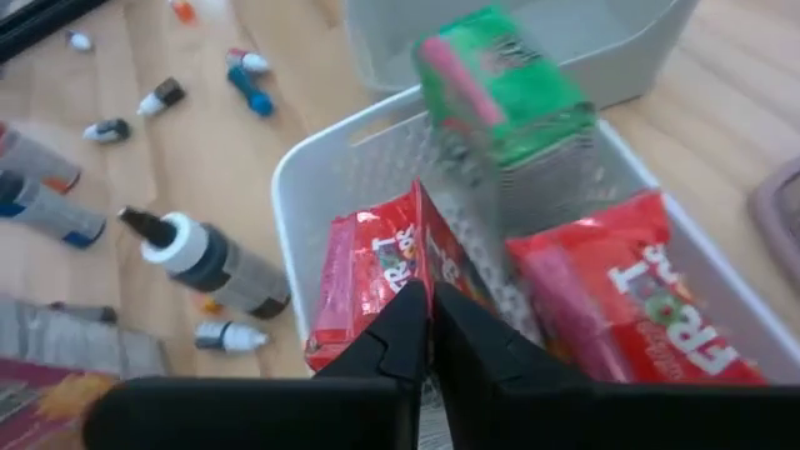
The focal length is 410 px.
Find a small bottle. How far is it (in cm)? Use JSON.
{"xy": [209, 264], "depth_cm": 20.7}
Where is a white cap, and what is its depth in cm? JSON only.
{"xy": [179, 256], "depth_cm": 19.4}
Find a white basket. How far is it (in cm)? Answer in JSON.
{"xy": [338, 176], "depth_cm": 23.2}
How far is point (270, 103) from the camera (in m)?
0.35
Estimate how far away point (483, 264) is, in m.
0.23
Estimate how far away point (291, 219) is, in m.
0.20
